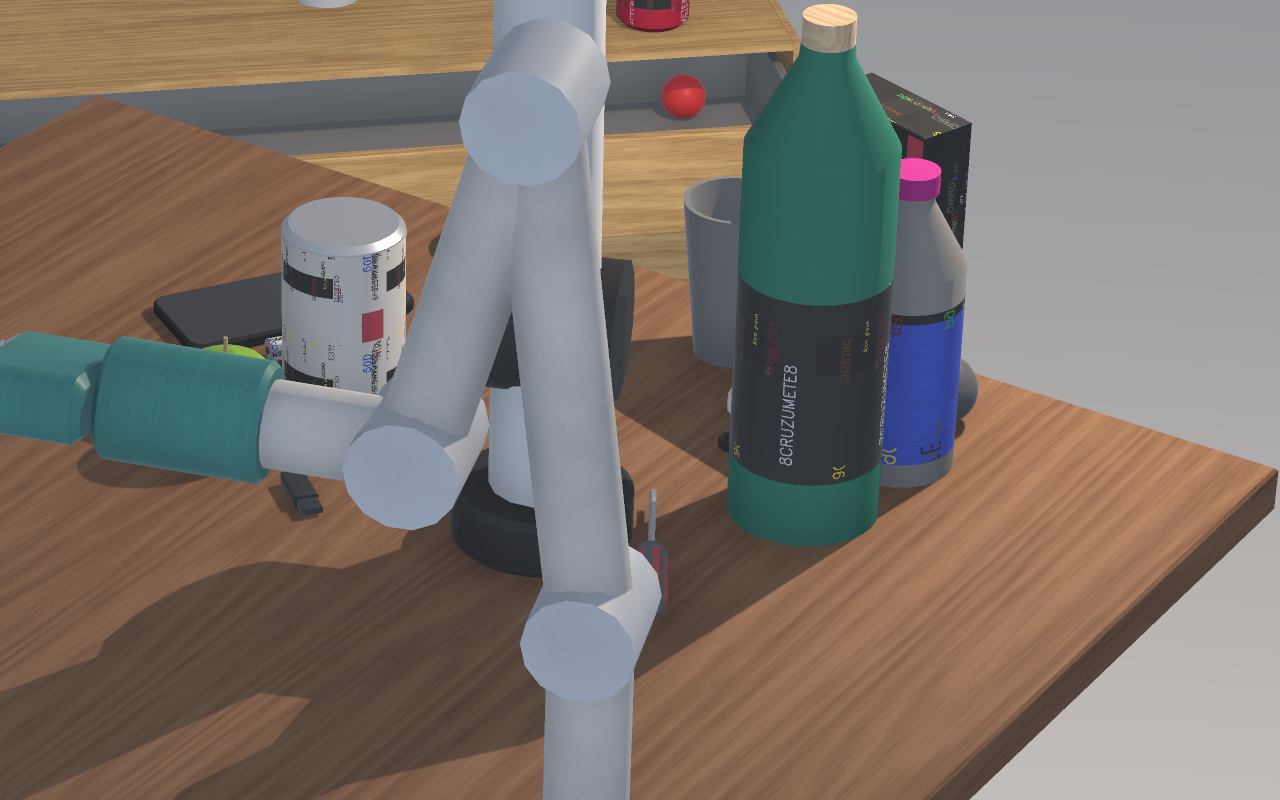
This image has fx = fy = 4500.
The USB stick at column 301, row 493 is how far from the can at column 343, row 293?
13 centimetres
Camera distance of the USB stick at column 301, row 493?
258 centimetres
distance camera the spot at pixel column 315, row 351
267 centimetres
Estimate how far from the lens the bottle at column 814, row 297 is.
249 centimetres
